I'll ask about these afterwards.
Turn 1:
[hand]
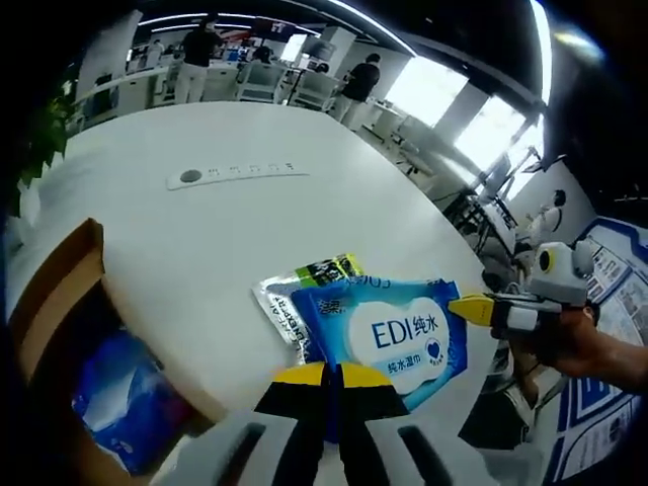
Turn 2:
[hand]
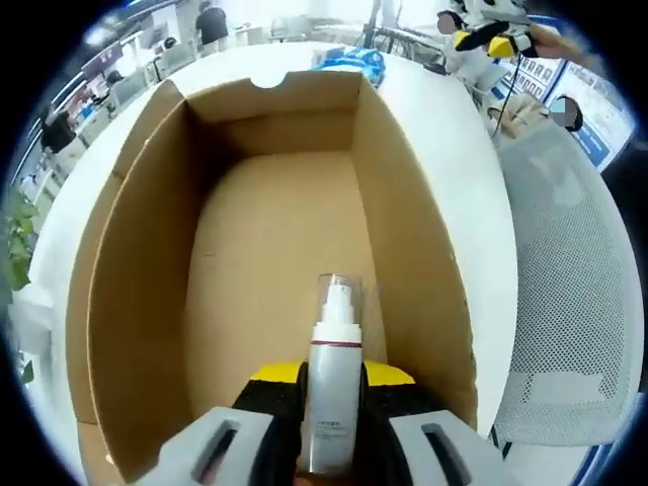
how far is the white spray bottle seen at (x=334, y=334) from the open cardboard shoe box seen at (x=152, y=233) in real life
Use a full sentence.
The open cardboard shoe box seen at (x=152, y=233) and the white spray bottle seen at (x=334, y=334) sit about 13.2 cm from each other.
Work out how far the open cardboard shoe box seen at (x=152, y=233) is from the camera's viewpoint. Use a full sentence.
Relative to the camera, the open cardboard shoe box seen at (x=152, y=233) sits at a depth of 10.2 cm.
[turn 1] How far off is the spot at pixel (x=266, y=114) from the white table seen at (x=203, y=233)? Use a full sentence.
Taking depth into account, the white table seen at (x=203, y=233) and the spot at pixel (x=266, y=114) are 60.3 cm apart.
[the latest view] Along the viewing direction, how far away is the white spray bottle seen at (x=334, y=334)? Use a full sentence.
The camera depth at the white spray bottle seen at (x=334, y=334) is 10.3 cm.
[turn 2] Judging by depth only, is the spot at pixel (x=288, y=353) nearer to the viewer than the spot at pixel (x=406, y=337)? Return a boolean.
False
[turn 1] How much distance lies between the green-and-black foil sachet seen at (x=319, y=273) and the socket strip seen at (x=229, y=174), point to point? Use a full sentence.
From the green-and-black foil sachet seen at (x=319, y=273) to the socket strip seen at (x=229, y=174) it is 25.4 cm.
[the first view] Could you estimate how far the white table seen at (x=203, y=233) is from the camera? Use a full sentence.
The estimated depth of the white table seen at (x=203, y=233) from the camera is 24.8 cm.
